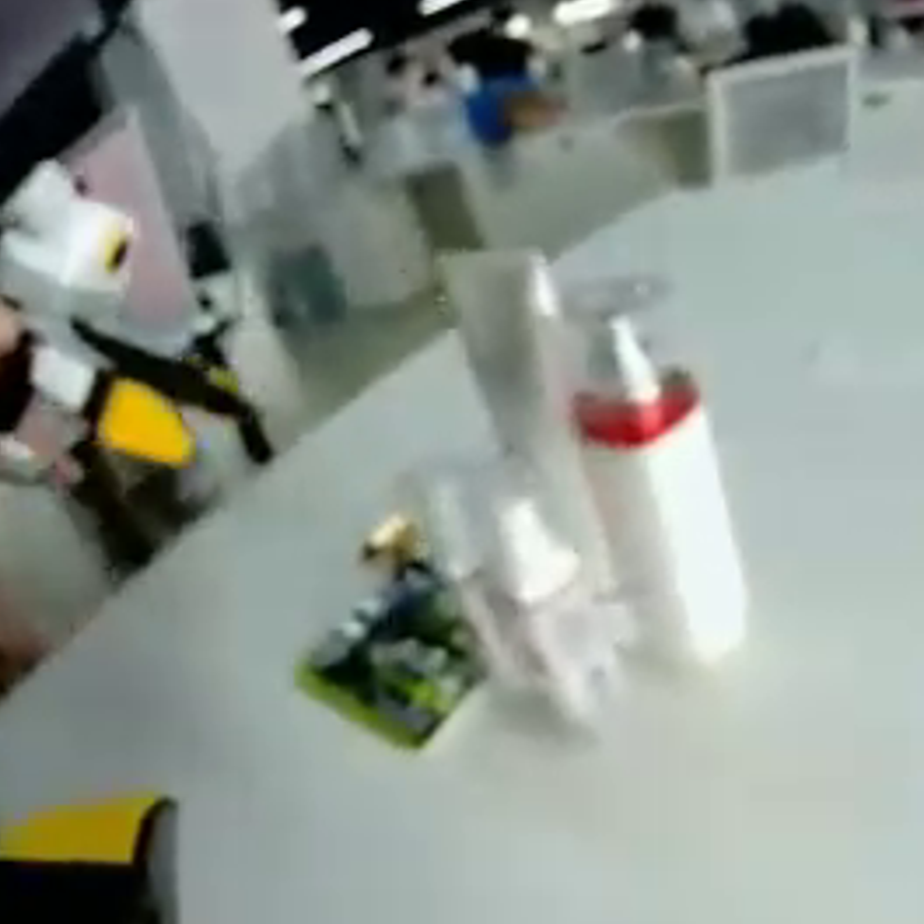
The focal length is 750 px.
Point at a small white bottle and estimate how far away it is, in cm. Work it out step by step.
Pixel: (638, 407)
Edges: (594, 493), (716, 462)
Size in the image = sqrt((716 - 594)^2 + (493 - 462)^2) = 126 px
Physical size ≈ 4.6 cm
Depth = focal length * physical size / size in the image = 750 * 4.6 / 126 = 27.4 cm
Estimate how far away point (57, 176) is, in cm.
30.7
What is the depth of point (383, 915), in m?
0.244
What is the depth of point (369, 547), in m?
0.477
